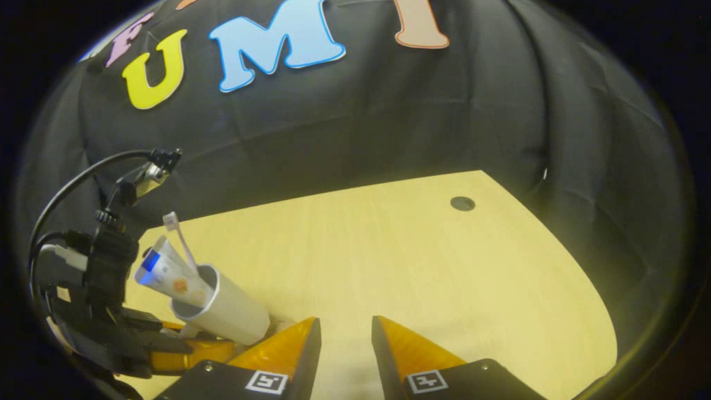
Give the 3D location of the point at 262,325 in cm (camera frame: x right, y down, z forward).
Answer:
(-10.5, 15.6, 19.8)

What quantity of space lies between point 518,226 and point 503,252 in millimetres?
91

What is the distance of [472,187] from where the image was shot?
49.1cm

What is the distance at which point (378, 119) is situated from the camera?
1.742ft

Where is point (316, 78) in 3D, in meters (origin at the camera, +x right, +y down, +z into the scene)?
(-0.091, -0.340, 0.471)

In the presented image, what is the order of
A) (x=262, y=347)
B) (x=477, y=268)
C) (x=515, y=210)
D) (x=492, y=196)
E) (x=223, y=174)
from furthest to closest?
1. (x=223, y=174)
2. (x=492, y=196)
3. (x=515, y=210)
4. (x=477, y=268)
5. (x=262, y=347)

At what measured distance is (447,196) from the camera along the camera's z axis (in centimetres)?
47.4

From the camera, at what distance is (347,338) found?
0.21 metres

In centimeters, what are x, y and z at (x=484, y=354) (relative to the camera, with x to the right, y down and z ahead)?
(14.8, 18.9, 16.1)

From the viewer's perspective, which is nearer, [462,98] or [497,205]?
[497,205]

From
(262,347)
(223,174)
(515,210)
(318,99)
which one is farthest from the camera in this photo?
(223,174)

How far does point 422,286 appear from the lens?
0.27 meters

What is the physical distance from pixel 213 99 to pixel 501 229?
0.78 metres

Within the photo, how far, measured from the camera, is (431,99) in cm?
49.8

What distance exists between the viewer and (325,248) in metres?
0.38

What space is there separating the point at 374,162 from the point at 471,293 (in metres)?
0.44

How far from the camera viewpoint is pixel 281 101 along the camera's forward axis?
0.50m

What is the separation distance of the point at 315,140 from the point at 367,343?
51.7 cm

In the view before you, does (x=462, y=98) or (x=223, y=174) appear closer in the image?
(x=462, y=98)

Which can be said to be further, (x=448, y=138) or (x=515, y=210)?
(x=448, y=138)

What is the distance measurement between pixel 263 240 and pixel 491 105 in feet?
2.26

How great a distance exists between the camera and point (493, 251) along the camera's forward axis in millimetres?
303

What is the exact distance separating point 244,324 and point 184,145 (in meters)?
0.64
